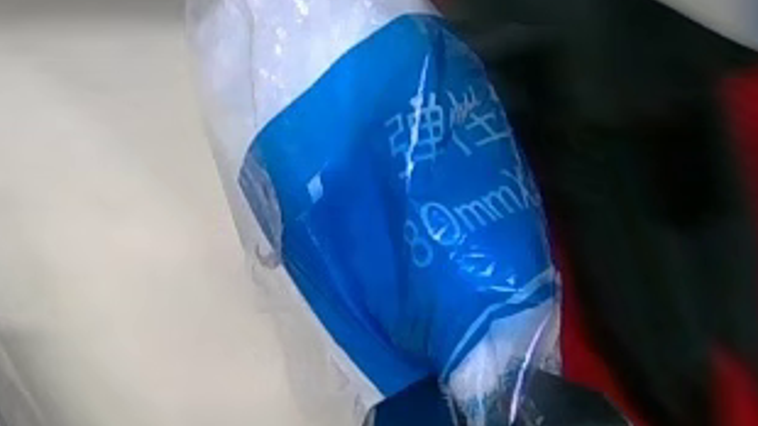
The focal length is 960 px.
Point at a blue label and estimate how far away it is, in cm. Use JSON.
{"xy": [387, 182], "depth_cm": 9.6}
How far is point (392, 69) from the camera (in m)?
0.099
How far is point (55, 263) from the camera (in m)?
0.218
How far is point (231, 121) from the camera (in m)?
0.110
